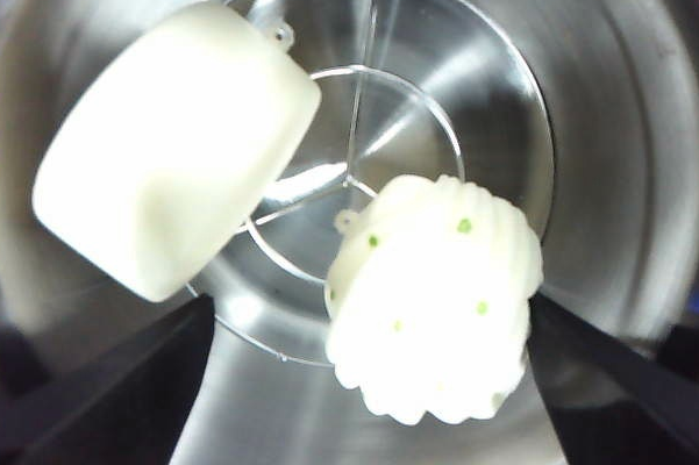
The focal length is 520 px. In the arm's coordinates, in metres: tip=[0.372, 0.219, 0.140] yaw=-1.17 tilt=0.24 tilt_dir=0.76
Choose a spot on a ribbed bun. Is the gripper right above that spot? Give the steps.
Ribbed bun: pixel (436, 297)
Where the gripper would land: (372, 310)
Gap right in the image ≈ 0.014 m
Gap up in the image ≈ 0.008 m
Image right, in the arm's axes = (cos(yaw), sin(yaw)) = (cos(-1.17), sin(-1.17)) = (0.390, -0.921)
Image up, in the arm's axes = (-sin(yaw), cos(yaw)) = (0.921, 0.390)
Move = gap right × image right + gap up × image up = 0.014 × (0.390, -0.921) + 0.008 × (0.921, 0.390) = (0.013, -0.010) m
Goal = tip + move = (0.372, 0.219) + (0.013, -0.010) = (0.385, 0.209) m
Distance to move = √(0.013² + (-0.010)²) = 0.016 m
Lined up (within 0.02 m)? 0.016 < 0.02, so yes
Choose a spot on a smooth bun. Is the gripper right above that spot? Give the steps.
Smooth bun: pixel (172, 162)
Where the gripper would land: (372, 310)
Gap right in the image ≈ -0.036 m
Gap up in the image ≈ 0.036 m
Image right, in the arm's axes = (cos(yaw), sin(yaw)) = (cos(-1.17), sin(-1.17)) = (0.390, -0.921)
Image up, in the arm's axes = (-sin(yaw), cos(yaw)) = (0.921, 0.390)
Move = gap right × image right + gap up × image up = -0.036 × (0.390, -0.921) + 0.036 × (0.921, 0.390) = (0.019, 0.047) m
Goal = tip + move = (0.372, 0.219) + (0.019, 0.047) = (0.391, 0.266) m
Distance to move = √(0.019² + 0.047²) = 0.051 m
Lined up (within 0.02 m)? 0.051 ≥ 0.02, so no
